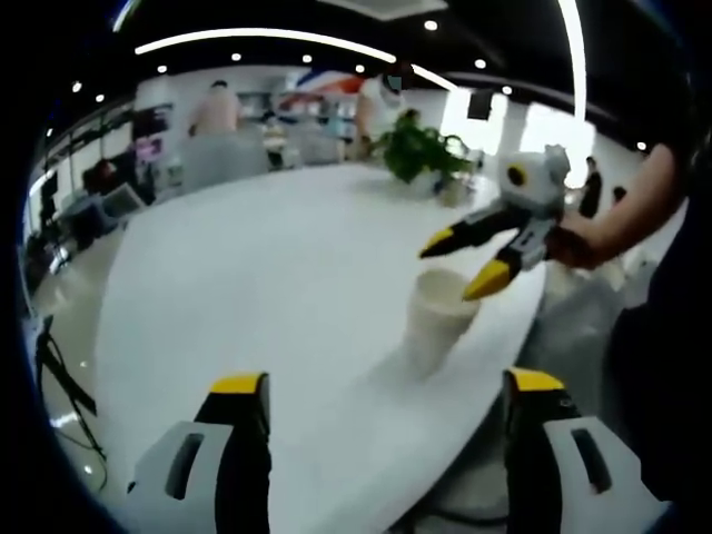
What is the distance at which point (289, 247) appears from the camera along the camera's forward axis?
47.2 cm

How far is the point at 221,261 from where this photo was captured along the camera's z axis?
1.317 feet

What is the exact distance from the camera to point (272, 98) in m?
3.42

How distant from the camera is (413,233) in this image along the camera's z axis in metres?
0.60

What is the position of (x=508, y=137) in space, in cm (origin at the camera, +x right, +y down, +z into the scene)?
(285.9, -303.8, 406.5)

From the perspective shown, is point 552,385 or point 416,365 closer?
point 552,385

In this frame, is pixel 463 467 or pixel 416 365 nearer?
pixel 463 467

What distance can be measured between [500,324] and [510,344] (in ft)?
0.15

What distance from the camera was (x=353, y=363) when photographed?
27.6 cm

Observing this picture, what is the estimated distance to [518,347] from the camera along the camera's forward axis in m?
0.32

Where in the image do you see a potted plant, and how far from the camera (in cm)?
(417,150), 72.5 cm

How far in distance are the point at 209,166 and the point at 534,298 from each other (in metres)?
1.28

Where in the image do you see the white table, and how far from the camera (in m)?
(267,278), 0.381 m

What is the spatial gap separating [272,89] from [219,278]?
512.9 centimetres

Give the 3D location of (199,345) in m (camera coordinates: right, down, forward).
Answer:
(-0.250, 0.099, 0.245)

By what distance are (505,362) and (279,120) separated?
527.9 cm

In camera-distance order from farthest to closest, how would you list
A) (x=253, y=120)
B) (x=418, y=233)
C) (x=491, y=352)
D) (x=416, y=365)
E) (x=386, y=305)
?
1. (x=253, y=120)
2. (x=418, y=233)
3. (x=386, y=305)
4. (x=491, y=352)
5. (x=416, y=365)

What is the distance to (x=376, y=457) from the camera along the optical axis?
183 mm

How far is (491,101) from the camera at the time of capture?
1.53 metres

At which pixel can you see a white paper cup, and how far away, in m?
[437, 320], 0.214 m
